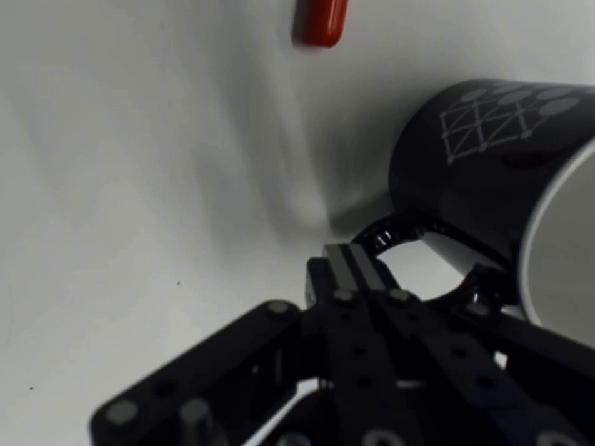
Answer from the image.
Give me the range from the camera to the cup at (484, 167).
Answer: Relative to the camera, the cup at (484, 167) sits at a depth of 16.0 centimeters.
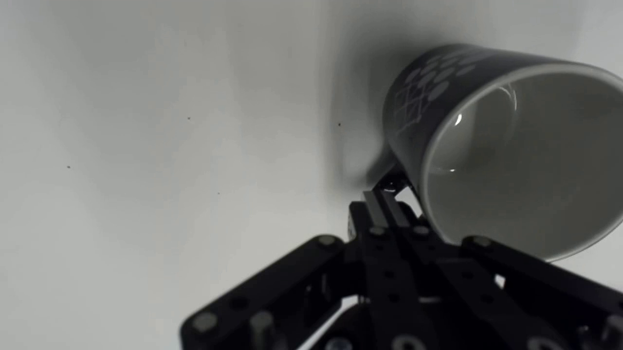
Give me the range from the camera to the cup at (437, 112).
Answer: Relative to the camera, the cup at (437, 112) sits at a depth of 15.3 centimeters.
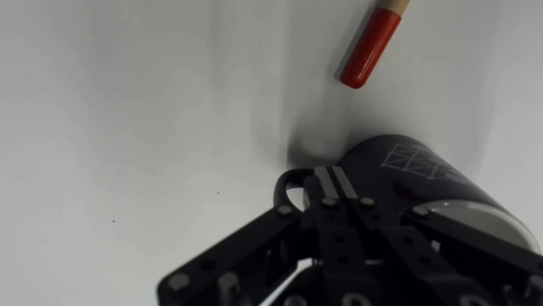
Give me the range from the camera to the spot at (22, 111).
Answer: Relative to the camera, the spot at (22, 111) sits at a depth of 24.4 centimeters.
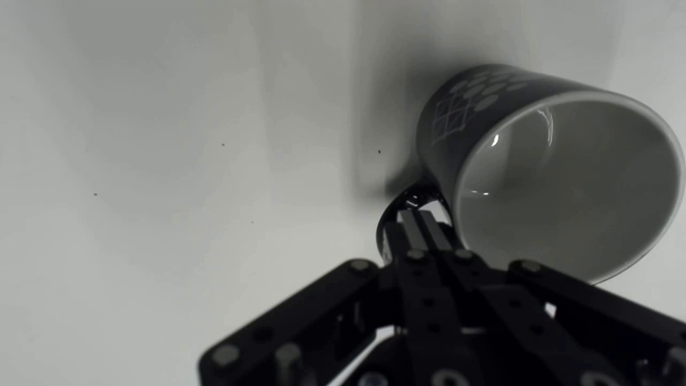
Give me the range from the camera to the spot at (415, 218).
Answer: Relative to the camera, the spot at (415, 218) sits at a depth of 16.1 centimeters.
